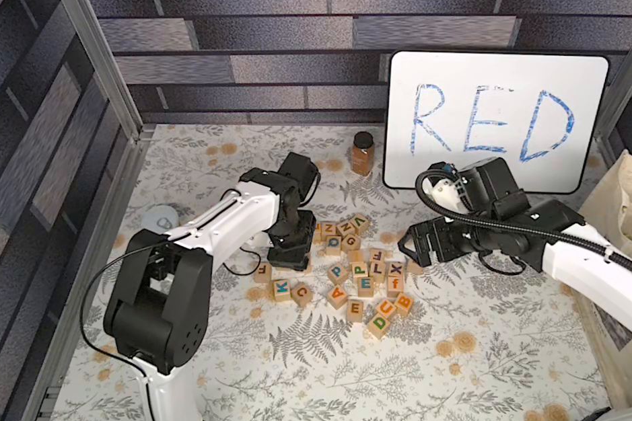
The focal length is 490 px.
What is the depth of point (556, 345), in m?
0.888
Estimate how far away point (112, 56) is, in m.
1.109
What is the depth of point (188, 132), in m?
1.230
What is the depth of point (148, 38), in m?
1.078
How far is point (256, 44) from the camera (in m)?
1.094
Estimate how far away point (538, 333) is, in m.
0.902
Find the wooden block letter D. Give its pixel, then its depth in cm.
(377, 325), 88.2 cm
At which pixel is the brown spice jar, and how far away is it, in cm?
(363, 152), 107.9 cm
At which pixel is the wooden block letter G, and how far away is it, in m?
(301, 293), 0.921 m
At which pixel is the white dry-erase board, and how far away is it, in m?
(541, 112), 0.966 m
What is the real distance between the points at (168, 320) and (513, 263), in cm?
71.6
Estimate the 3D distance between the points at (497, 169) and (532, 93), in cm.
37.3
